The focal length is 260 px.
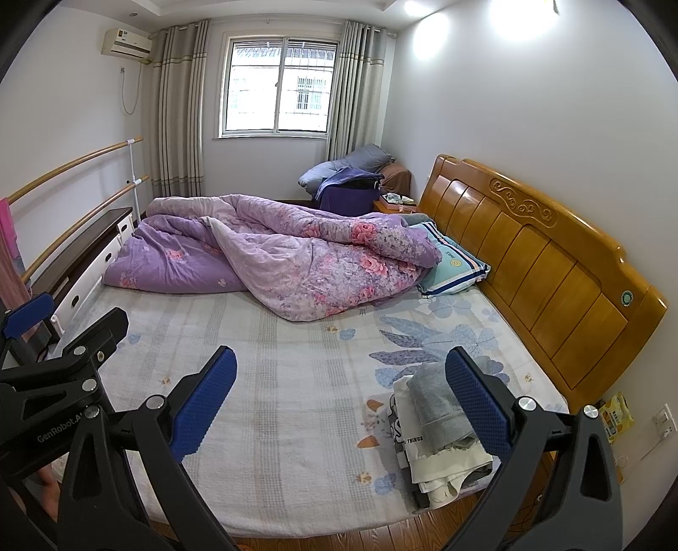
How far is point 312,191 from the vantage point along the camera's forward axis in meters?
2.600

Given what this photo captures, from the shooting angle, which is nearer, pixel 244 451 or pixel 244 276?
pixel 244 451

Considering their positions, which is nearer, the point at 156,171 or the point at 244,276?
the point at 244,276

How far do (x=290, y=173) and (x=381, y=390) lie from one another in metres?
3.032

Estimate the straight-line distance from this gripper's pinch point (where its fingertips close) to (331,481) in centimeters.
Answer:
61.5

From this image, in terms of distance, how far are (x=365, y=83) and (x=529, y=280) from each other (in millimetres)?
2931

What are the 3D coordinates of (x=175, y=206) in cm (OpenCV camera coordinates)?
(-101.4, -43.6, 136.0)

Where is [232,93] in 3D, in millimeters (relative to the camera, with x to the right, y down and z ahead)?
(-1357, -2337, 2553)

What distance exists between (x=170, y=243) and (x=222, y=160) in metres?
2.253

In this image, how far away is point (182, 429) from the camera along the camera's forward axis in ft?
0.229

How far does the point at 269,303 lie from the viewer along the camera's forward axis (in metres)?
1.011

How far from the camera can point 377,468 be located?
1.812 feet

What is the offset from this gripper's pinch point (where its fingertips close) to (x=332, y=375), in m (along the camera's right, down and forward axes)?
(-0.020, 0.282, 0.675)

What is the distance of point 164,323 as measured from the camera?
0.853 m

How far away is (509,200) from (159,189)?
3801 mm

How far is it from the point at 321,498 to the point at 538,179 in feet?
5.086

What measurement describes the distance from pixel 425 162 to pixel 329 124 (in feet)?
4.694

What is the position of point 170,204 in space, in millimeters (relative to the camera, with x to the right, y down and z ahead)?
(-1062, -456, 1364)

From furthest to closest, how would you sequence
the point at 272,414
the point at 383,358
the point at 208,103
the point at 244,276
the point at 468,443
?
the point at 208,103 → the point at 244,276 → the point at 383,358 → the point at 272,414 → the point at 468,443

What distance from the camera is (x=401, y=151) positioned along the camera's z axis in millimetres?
2600

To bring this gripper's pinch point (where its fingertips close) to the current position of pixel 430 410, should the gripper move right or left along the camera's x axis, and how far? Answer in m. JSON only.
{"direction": "right", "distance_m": 0.203}

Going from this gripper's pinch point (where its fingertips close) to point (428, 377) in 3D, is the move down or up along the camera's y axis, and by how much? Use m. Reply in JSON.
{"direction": "down", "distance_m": 0.199}

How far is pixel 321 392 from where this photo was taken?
0.747 metres

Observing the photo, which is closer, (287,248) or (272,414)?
(272,414)

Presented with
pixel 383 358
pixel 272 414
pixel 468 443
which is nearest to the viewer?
pixel 468 443

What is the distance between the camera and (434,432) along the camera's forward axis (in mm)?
480

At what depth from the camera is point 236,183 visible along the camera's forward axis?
307.9cm
